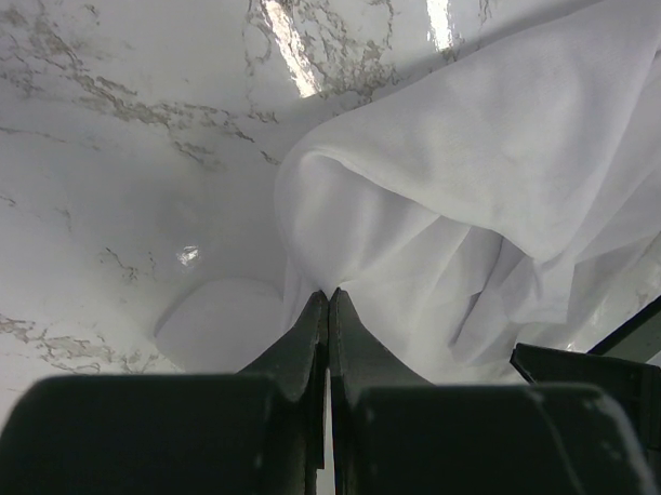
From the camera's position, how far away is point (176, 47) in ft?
0.443

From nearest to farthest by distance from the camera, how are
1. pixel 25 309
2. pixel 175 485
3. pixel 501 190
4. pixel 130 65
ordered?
pixel 175 485 → pixel 130 65 → pixel 25 309 → pixel 501 190

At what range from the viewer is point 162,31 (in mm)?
131

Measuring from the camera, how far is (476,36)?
0.602ft

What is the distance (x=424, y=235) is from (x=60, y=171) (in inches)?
6.48

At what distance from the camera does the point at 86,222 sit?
15.0cm

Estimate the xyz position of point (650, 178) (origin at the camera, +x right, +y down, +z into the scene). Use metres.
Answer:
(0.233, -0.050, 0.303)

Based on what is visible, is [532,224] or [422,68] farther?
[532,224]

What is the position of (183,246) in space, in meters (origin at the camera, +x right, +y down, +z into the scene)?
(-0.060, 0.000, 0.173)

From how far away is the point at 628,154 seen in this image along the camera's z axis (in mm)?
280

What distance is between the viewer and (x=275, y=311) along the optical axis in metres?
0.214

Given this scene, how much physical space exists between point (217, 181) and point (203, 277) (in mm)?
45

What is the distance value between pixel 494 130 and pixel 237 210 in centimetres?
12.3

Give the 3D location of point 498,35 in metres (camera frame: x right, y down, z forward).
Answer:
(0.076, -0.096, 0.189)

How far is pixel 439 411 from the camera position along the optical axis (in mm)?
33

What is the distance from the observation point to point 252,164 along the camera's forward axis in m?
0.168

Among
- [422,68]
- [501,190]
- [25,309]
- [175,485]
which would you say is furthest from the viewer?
[501,190]

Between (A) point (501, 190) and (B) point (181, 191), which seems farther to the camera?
(A) point (501, 190)

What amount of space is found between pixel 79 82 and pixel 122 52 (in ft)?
0.053

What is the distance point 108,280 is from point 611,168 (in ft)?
1.009

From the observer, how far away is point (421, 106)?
178 mm

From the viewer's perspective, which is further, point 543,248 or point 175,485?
point 543,248

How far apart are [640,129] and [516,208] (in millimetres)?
129
